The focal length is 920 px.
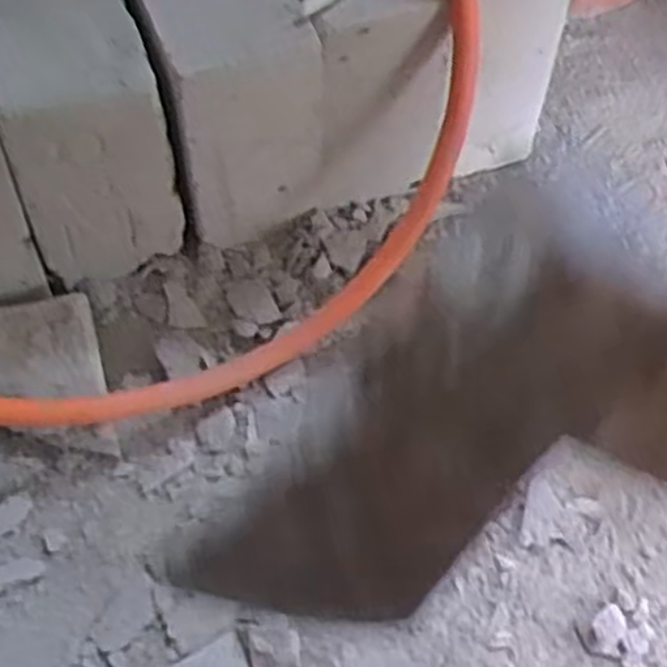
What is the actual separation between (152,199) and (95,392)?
5.62 inches

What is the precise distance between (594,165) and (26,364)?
1.649 feet

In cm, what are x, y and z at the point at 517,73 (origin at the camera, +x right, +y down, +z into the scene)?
(14.5, -20.5, 71.6)

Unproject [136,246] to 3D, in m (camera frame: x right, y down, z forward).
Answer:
(-0.149, -0.066, 0.694)

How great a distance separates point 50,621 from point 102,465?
0.355 ft

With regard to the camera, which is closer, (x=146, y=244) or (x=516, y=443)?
(x=516, y=443)

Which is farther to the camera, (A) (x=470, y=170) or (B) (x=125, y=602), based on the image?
(A) (x=470, y=170)

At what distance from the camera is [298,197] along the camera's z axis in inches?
28.02

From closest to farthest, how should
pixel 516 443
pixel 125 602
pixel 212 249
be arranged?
1. pixel 516 443
2. pixel 125 602
3. pixel 212 249

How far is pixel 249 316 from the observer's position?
0.688 m

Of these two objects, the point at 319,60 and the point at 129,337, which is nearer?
the point at 319,60

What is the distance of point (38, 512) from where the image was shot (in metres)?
0.627

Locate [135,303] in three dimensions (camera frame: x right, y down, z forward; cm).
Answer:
(-15.3, -2.3, 70.9)

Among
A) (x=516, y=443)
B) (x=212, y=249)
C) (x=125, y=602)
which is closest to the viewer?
(x=516, y=443)

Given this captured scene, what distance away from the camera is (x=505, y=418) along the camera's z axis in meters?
0.179

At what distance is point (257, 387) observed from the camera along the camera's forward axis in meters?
0.668

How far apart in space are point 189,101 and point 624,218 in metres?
0.383

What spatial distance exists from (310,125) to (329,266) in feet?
0.386

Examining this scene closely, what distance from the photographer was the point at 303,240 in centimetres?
72.0

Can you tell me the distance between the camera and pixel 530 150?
780mm

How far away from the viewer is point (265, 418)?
0.654 m

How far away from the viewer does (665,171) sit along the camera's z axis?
809 millimetres

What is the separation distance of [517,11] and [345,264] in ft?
0.754
